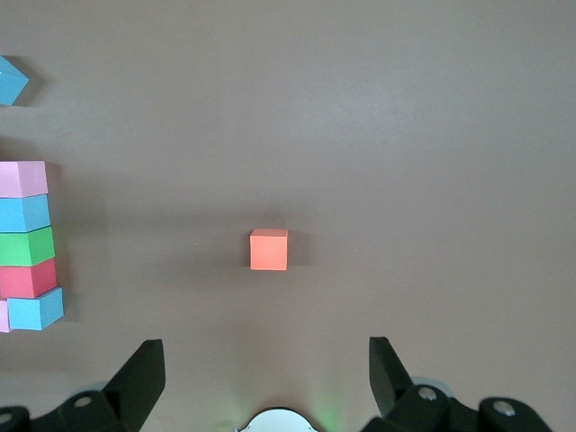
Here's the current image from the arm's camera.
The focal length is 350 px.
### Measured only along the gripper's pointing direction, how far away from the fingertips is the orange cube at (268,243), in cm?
The orange cube at (268,243) is 42.5 centimetres ahead.

